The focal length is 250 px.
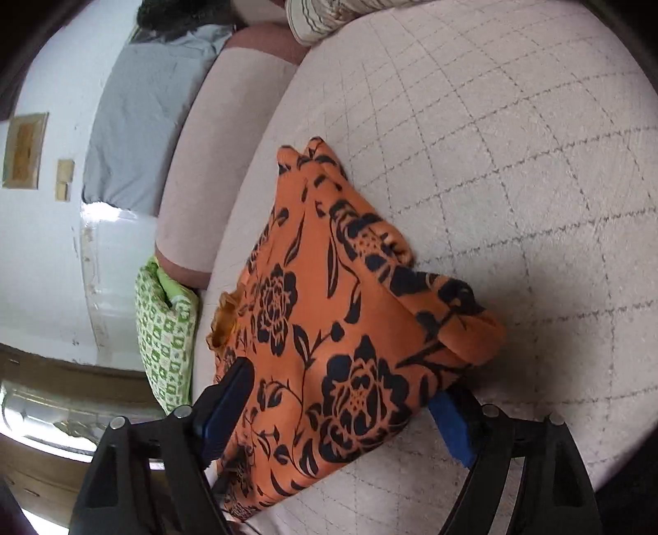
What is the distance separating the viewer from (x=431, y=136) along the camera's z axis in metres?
0.113

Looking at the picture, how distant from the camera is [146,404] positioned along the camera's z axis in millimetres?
971

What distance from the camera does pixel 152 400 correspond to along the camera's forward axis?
1008 millimetres

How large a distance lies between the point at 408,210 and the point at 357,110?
11.6 centimetres

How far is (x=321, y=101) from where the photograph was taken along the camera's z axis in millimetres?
224

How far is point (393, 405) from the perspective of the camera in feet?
0.274

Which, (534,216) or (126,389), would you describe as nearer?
(534,216)

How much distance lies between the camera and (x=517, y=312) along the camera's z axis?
0.253 feet

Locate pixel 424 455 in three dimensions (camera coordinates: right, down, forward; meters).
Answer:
(0.045, 0.081, 0.098)

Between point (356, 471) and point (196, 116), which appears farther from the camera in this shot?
point (196, 116)

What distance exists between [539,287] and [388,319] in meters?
0.062

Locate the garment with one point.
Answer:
(329,288)

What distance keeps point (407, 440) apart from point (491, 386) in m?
0.053

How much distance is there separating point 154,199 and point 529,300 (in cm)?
85.2

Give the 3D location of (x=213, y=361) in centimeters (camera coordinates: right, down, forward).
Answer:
(-25.9, 15.6, 49.0)

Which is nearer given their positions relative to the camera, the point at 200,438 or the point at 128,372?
the point at 200,438

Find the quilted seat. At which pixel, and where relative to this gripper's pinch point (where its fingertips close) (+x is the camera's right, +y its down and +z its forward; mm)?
(514, 165), offset (76, -89, -52)

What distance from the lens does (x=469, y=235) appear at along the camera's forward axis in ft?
0.318

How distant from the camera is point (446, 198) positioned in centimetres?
10.7
